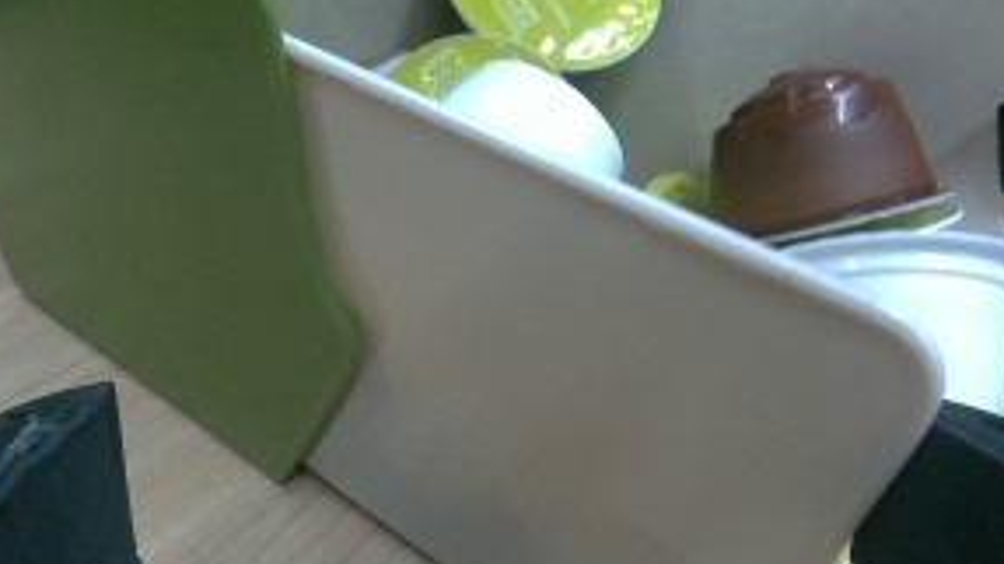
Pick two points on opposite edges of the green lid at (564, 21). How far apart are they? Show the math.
True size ≈ 4.7 cm
Edges: (467, 21), (655, 21)
Apparent size = 655 - 467 = 188 px
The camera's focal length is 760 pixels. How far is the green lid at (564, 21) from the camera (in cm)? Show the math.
Distance from the camera = focal length · true size / apparent size = 760 · 4.7 / 188 = 19.0 cm
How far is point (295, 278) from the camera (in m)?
0.131
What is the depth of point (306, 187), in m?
0.118
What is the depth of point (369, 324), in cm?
13.2
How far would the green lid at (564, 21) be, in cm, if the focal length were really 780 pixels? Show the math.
Distance from the camera = focal length · true size / apparent size = 780 · 4.7 / 188 = 19.5 cm
